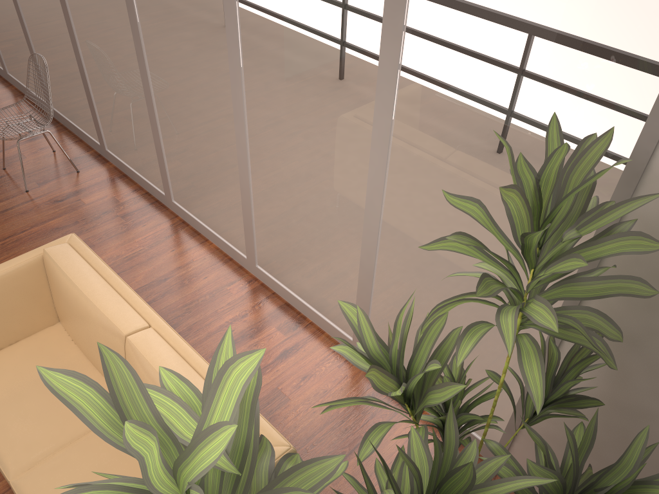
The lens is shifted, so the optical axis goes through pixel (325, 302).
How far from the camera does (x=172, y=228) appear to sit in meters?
4.34

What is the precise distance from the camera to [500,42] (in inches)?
72.6

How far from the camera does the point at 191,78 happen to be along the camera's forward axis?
10.9ft

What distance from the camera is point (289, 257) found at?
3507mm

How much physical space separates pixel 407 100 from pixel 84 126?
12.4 ft

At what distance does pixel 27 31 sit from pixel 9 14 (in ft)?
1.10

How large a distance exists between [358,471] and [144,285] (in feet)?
6.45

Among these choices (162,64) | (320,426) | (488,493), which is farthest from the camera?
(162,64)

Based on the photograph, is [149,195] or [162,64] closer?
[162,64]

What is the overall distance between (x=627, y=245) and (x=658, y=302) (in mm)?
574

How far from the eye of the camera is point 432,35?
2018mm

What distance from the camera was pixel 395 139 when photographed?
2.39m

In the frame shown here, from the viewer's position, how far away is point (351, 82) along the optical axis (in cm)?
241

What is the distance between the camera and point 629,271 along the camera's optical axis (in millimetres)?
1910

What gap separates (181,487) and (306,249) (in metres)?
2.49

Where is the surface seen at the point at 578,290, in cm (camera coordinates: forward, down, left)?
(159, -3, -71)

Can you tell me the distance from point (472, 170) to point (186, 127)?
2.18 metres

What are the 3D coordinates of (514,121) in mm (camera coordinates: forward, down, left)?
(1947, -618, -649)

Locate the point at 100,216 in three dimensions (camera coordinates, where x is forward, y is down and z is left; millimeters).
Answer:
(4427, -668, 1755)

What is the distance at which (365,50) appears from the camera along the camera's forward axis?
2.27 m

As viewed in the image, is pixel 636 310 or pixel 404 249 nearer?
pixel 636 310

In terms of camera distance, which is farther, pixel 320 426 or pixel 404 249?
pixel 320 426

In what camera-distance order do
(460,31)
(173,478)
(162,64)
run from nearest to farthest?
(173,478) < (460,31) < (162,64)
